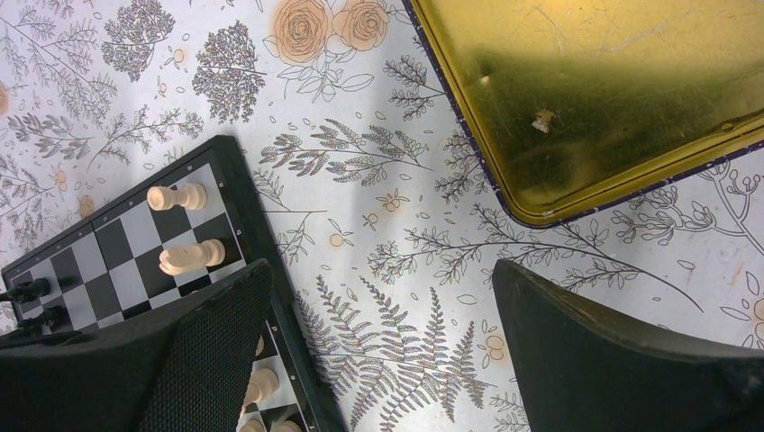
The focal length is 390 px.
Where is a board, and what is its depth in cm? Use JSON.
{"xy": [96, 261], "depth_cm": 29.5}
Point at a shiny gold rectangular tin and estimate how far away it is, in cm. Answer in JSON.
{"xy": [608, 87], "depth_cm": 17.2}
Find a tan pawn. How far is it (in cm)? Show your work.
Location: (189, 197)
Edges: (147, 197), (205, 196)
Size in pixels = sqrt((205 - 147)^2 + (197 - 196)^2) = 58 px
Physical size: about 3.3 cm
Distance = focal length * physical size / size in pixels = 390 * 3.3 / 58 = 22.2 cm
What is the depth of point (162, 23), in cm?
26.7
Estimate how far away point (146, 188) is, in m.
0.267
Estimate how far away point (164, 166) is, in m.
0.281
